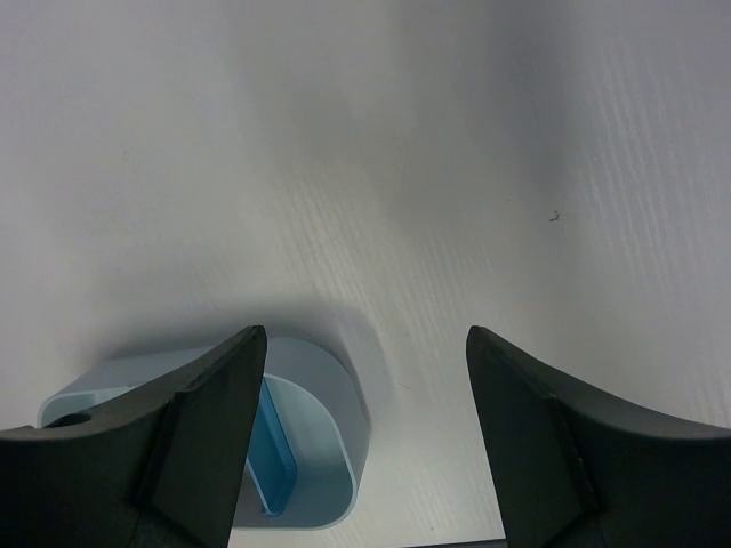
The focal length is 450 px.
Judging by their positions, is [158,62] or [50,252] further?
[50,252]

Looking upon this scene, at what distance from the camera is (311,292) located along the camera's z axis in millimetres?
232

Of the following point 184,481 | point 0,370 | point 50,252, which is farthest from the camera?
point 0,370

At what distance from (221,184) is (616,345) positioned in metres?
0.204

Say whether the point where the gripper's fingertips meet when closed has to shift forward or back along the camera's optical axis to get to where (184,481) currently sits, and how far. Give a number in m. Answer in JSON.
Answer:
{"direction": "back", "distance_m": 0.064}

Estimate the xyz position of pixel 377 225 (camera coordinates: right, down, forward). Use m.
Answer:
(0.003, -0.025, 0.211)

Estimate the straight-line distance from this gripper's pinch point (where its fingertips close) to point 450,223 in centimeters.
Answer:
8.0

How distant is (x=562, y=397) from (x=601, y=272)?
0.131 meters

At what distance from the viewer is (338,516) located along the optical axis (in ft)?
0.756

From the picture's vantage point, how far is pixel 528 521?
0.095 metres

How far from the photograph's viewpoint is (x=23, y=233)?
0.258 meters

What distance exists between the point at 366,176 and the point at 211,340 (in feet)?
0.436

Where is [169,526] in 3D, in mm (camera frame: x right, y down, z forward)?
(-36, 44, 79)

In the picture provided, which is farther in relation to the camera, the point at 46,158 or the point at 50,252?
the point at 50,252

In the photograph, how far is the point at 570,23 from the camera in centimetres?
16.6

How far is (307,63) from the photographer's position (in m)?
0.191

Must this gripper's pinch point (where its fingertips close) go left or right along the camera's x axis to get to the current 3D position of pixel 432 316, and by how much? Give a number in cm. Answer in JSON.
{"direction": "right", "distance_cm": 3.3}

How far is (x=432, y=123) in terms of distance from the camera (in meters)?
0.190

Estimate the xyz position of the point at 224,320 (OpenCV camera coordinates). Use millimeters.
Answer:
(-82, 23, 250)

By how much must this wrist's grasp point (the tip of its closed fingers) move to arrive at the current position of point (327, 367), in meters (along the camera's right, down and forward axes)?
(-0.020, 0.026, 0.081)

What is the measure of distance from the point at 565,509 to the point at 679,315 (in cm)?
16.0

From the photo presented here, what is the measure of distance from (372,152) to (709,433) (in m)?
0.165

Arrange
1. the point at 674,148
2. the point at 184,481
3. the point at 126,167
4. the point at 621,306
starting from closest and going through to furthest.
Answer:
the point at 184,481 < the point at 674,148 < the point at 621,306 < the point at 126,167

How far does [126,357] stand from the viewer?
0.277m

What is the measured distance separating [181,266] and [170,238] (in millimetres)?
16

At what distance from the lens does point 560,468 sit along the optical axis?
0.259ft

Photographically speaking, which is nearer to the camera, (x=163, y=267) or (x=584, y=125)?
(x=584, y=125)
